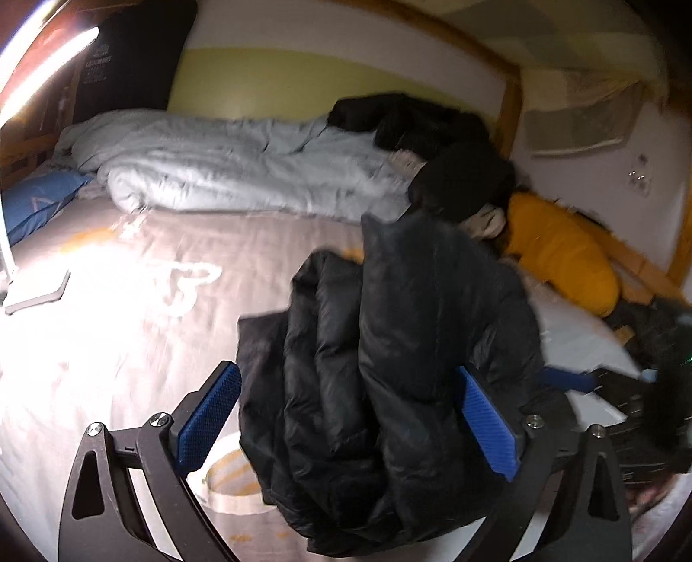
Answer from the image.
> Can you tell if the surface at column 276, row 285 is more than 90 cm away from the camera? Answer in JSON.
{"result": false}
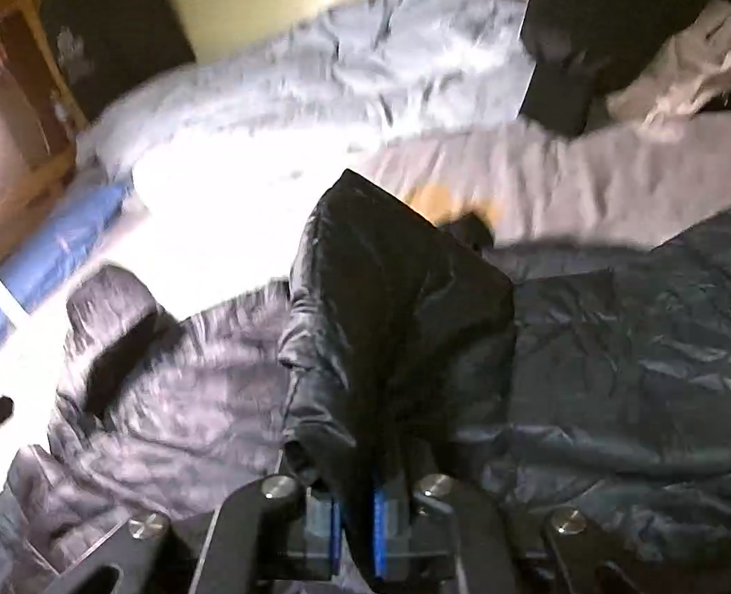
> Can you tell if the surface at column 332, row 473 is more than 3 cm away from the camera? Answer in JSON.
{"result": true}
